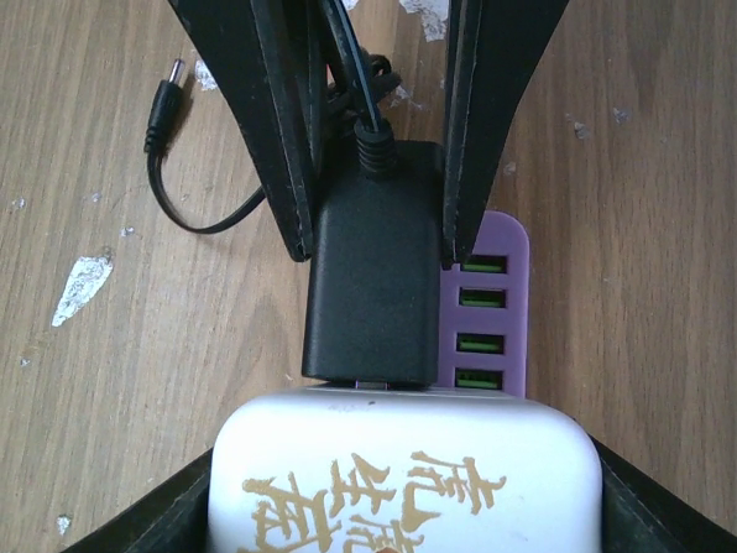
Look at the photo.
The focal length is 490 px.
Determine the lateral and vertical displacement of the end effector required to align it with the purple USB strip at pixel (489, 309) in the end effector's frame. Answer in cm.
Right by 2.4 cm, up by 1.1 cm.
Do we move right or left to line up with the loose lead at pixel (165, 118)?
Left.
Quick check: fingertips to the loose lead at pixel (165, 118), along the approach axis, how far (cm)?
11.2 cm.
How much does the wrist need to advance for the fingertips to be even with the purple USB strip at pixel (489, 309) (cm)?
4.4 cm.
